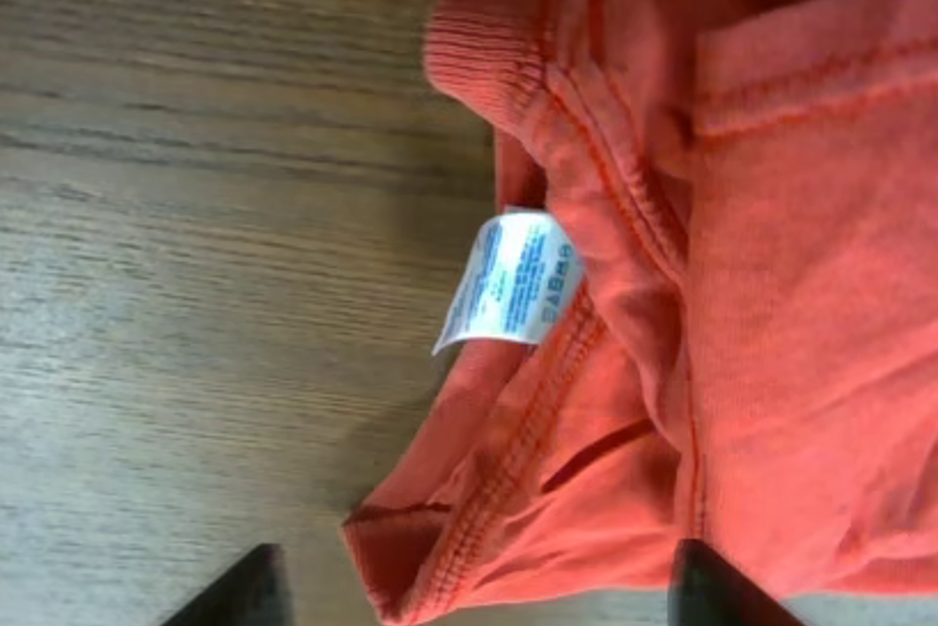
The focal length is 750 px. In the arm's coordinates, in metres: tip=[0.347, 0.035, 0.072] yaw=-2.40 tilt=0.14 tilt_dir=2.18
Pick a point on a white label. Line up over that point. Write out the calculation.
White label: at (521, 274)
Going straight down, the gripper lands at: (490, 283)
Offset right in the picture ≈ 0.006 m
Offset up in the picture ≈ 0.003 m
Picture right, in the arm's axes = (cos(yaw), sin(yaw)) = (cos(-2.40), sin(-2.40)) = (-0.737, -0.675)
Picture up, in the arm's axes = (-sin(yaw), cos(yaw)) = (0.675, -0.737)
Move = offset right × picture right + offset up × picture up = 0.006 × (-0.737, -0.675) + 0.003 × (0.675, -0.737) = (-0.002, -0.006) m
Target = tip + move = (0.347, 0.035) + (-0.002, -0.006) = (0.345, 0.029) m
Distance to move = √((-0.002)² + (-0.006)²) = 0.006 m
Lined up before the move (within 0.02 m)? 0.006 < 0.02, so yes
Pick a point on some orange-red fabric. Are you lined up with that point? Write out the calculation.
Orange-red fabric: at (854, 122)
Going straight down, the gripper lands at: (490, 283)
Offset right in the picture ≈ 0.052 m
Offset up in the picture ≈ 0.046 m
Picture right, in the arm's axes = (cos(yaw), sin(yaw)) = (cos(-2.40), sin(-2.40)) = (-0.737, -0.675)
Picture up, in the arm's axes = (-sin(yaw), cos(yaw)) = (0.675, -0.737)
Move = offset right × picture right + offset up × picture up = 0.052 × (-0.737, -0.675) + 0.046 × (0.675, -0.737) = (-0.007, -0.069) m
Target = tip + move = (0.347, 0.035) + (-0.007, -0.069) = (0.340, -0.034) m
Distance to move = √((-0.007)² + (-0.069)²) = 0.069 m
Lined up (within 0.02 m)? 0.069 ≥ 0.02, so no
